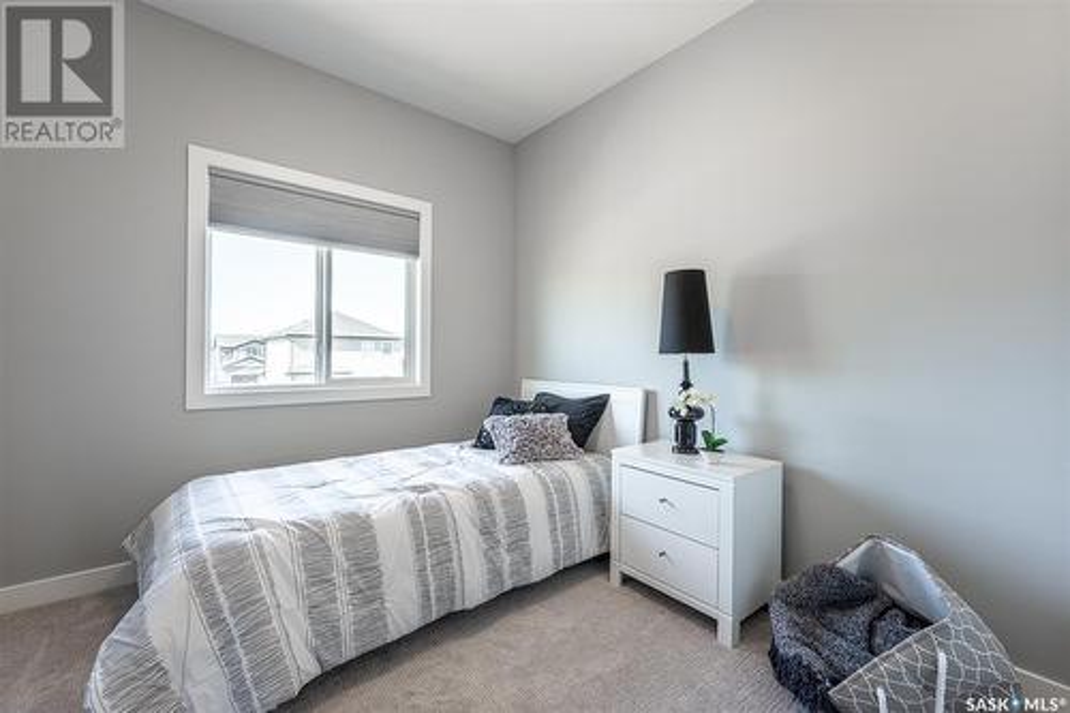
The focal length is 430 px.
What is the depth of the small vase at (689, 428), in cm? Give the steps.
Edges: (689, 407), (689, 454)
Actual size: about 22.9 cm
Apparent size = 454 - 407 = 47 px
Depth = focal length * actual size / apparent size = 430 * 22.9 / 47 = 209.5 cm
